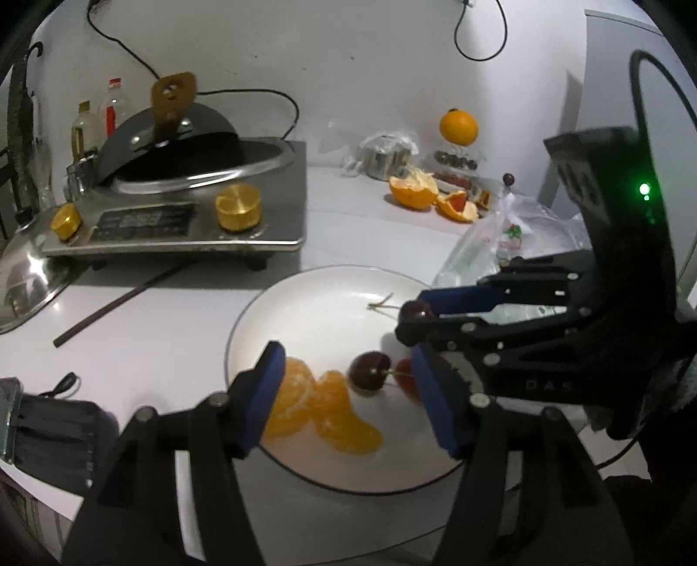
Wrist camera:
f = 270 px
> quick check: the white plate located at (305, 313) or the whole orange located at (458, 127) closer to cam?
The white plate
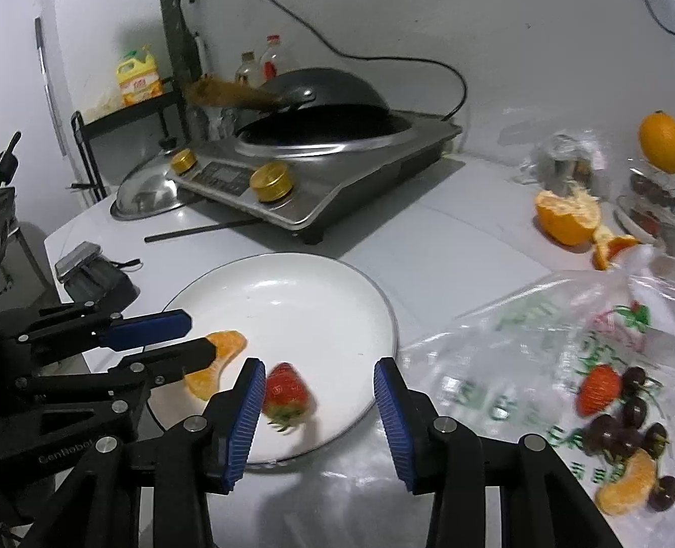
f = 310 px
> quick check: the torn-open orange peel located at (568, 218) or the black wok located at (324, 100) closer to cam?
The torn-open orange peel
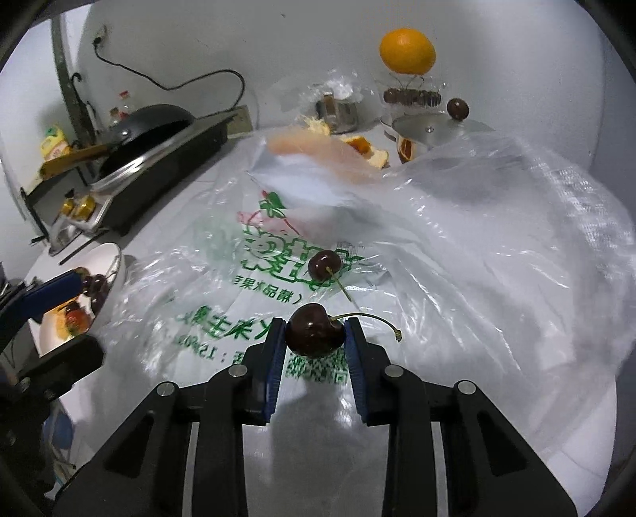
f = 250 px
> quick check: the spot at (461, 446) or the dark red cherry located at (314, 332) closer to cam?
The spot at (461, 446)
